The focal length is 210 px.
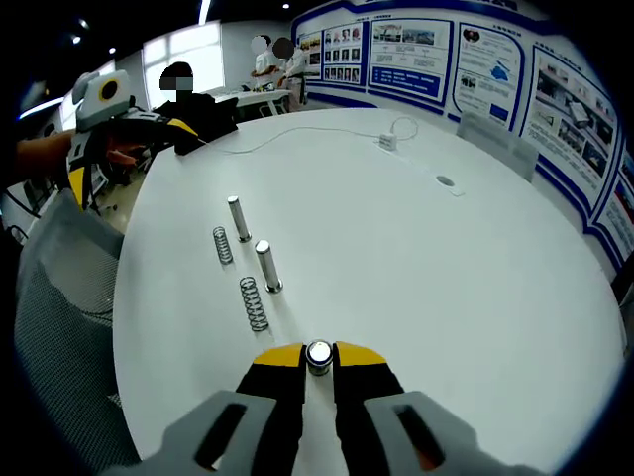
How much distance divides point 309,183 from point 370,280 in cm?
19.4

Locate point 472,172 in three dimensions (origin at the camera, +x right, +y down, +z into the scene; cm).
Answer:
(40.3, -19.6, 42.3)

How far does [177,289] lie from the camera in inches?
7.38

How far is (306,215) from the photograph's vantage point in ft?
0.886

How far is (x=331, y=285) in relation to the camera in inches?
7.85

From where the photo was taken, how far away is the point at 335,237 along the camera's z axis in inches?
9.60

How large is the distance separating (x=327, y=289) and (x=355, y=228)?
0.305ft

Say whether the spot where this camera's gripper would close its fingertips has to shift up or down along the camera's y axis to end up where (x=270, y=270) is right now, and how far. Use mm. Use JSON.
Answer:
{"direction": "up", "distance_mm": 41}

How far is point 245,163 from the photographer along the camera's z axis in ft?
1.291

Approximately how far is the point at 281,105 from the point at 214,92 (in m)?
2.361

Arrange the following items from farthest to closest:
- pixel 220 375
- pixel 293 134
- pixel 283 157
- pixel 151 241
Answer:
1. pixel 293 134
2. pixel 283 157
3. pixel 151 241
4. pixel 220 375

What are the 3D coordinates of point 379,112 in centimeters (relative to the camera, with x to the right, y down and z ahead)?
(28.8, -64.7, 83.8)

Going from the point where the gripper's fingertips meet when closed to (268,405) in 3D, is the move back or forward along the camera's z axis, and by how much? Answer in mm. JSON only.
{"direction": "back", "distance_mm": 76}

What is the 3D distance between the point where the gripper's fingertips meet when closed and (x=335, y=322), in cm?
4.8

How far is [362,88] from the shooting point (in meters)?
2.290

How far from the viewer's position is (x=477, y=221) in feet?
0.908

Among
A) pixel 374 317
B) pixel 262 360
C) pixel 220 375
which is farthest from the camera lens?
pixel 374 317

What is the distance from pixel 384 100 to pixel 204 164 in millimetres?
2610

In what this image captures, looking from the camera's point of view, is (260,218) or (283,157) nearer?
(260,218)

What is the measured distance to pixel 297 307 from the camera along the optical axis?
18.2 cm

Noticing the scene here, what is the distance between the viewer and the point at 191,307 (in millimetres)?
174

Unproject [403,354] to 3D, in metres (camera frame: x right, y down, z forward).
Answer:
(0.070, 0.092, 0.150)

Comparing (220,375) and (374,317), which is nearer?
(220,375)

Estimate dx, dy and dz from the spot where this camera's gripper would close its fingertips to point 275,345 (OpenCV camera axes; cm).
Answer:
(-4.1, 2.1, 3.1)

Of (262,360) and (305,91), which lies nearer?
(262,360)

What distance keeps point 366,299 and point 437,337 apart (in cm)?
7.9

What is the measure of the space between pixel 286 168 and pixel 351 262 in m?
0.240
